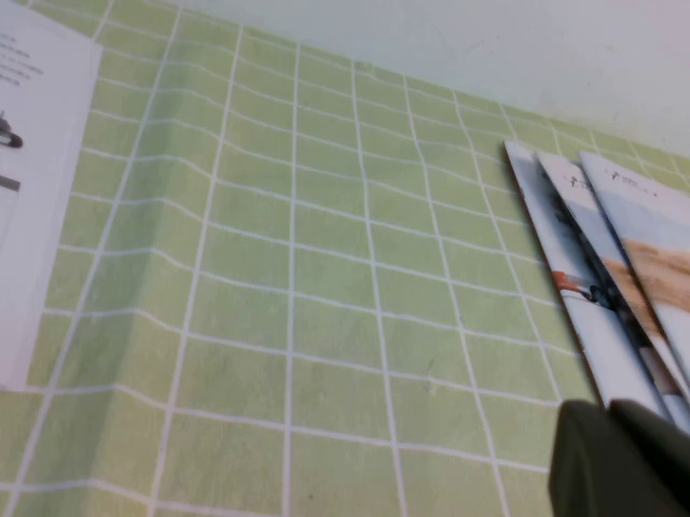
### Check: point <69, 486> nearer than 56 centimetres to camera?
Yes

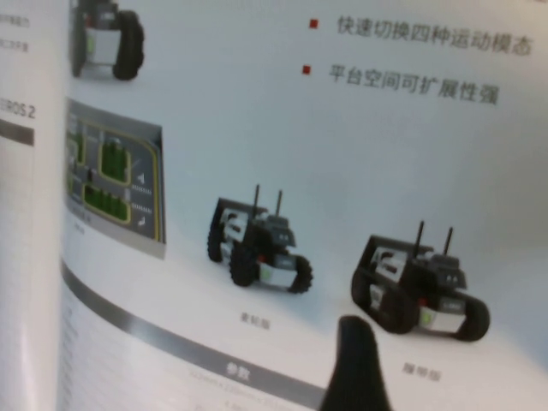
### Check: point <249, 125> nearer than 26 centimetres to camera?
Yes

